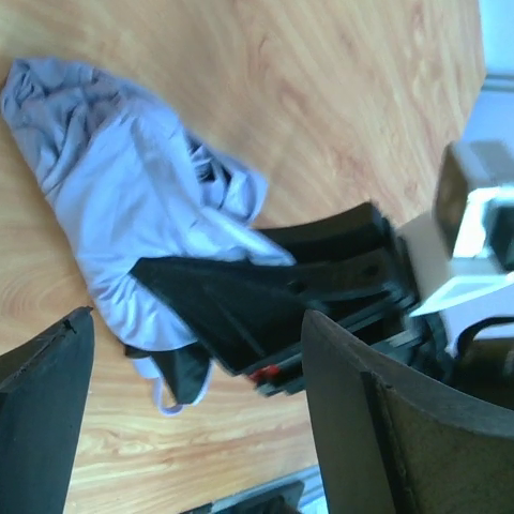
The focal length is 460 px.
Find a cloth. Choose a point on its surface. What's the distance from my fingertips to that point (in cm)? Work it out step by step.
Where the fingertips would meet: pixel (196, 315), depth ≈ 14.9 cm
Cloth: pixel (150, 195), depth ≈ 19.8 cm
Ahead = object depth − fingertip depth = 19.8 − 14.9 = 4.9 cm
Right of the fingertips ≈ -2.0 cm
Down from the fingertips ≈ -4.6 cm
Total distance = √(ahead² + right² + down²) = √(4.9² + (-2.0)² + (-4.6)²) = 7.0 cm
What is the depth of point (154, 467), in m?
0.364
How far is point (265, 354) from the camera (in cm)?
23.1
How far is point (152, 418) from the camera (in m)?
0.341
